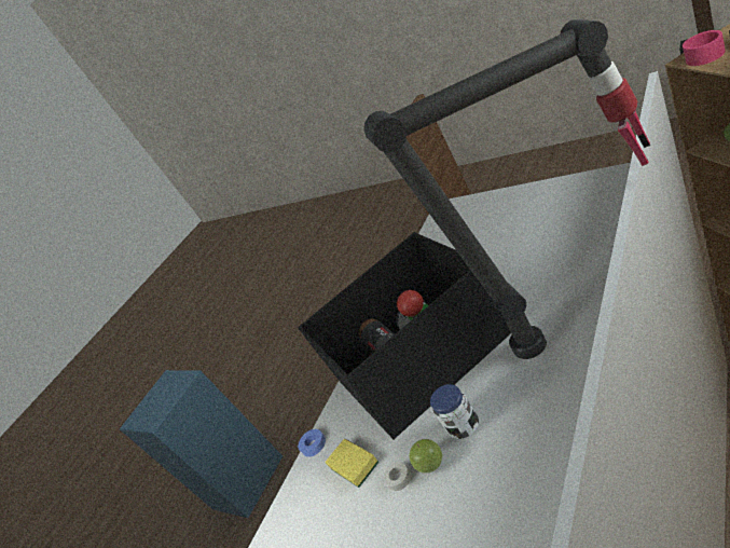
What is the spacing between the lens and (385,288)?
153.5 cm

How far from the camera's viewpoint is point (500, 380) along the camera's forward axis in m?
1.288

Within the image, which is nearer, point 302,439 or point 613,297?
point 613,297

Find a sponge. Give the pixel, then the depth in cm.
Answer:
(352, 462), 128.2 cm

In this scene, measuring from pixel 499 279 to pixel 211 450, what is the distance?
182.9 centimetres

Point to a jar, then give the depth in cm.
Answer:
[454,411], 117.1 cm

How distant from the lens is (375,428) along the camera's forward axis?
136.7 centimetres

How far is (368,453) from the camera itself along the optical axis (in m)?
1.277

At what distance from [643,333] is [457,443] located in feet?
1.429

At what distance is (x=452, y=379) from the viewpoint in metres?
1.339

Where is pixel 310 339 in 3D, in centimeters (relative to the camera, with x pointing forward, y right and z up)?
(138.8, -13.3, -15.8)

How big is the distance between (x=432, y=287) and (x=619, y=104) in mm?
696

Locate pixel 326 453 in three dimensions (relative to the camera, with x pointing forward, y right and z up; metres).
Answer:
(1.386, -0.094, -0.435)

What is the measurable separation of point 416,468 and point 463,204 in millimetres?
1049

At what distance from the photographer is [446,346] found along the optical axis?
1.303 metres

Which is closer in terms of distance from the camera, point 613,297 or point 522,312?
point 613,297

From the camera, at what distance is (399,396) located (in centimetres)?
128.2

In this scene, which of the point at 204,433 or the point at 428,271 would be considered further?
the point at 204,433

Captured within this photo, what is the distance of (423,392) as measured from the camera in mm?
1310
